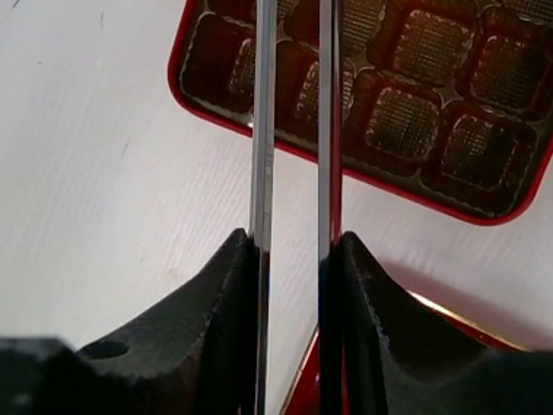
In this picture, how far from the camera is the spot at (329,110)?
about 5.6 inches
In this picture, how far from the camera is the spot at (369,317)?
about 3.5 inches
In this picture, how far from the camera is the spot at (464,76)?
about 11.0 inches
In this picture, how far from the camera is the spot at (539,228)?
about 11.2 inches
In this picture, how far from the camera is the spot at (139,230)?
about 14.4 inches
In this picture, how far from the camera is the spot at (53,231)?
about 15.3 inches
depth from camera for the spot at (5,100)
about 15.3 inches
